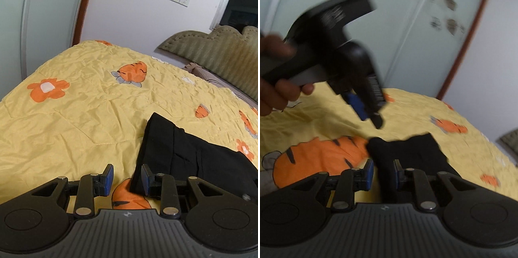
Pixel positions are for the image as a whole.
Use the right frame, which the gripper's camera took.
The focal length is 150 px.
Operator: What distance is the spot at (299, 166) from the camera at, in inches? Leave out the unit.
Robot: 6.6
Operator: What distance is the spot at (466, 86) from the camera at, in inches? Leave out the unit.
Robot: 48.8
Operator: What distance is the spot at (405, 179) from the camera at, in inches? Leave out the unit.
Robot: 3.7
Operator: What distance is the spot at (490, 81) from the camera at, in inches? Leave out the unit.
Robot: 41.1
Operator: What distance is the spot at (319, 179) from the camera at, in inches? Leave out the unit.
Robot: 3.0
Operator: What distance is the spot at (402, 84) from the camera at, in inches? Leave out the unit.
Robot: 41.1
